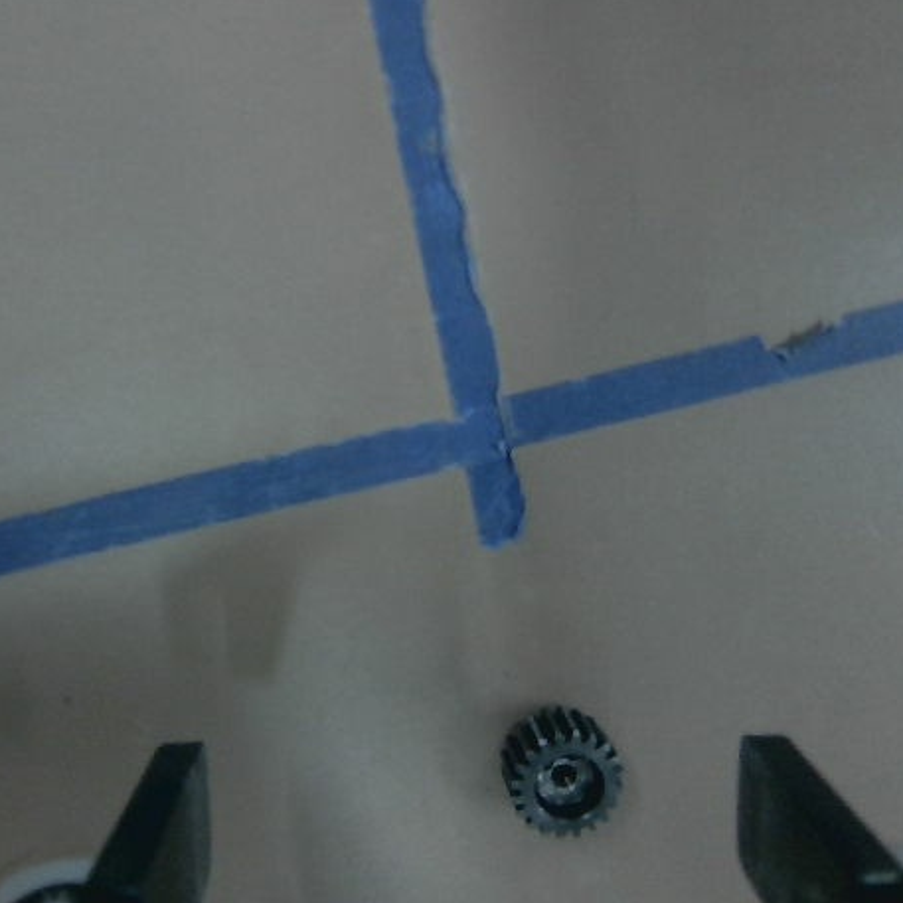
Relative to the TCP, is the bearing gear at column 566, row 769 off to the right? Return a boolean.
True

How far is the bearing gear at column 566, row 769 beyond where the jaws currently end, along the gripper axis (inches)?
0.6

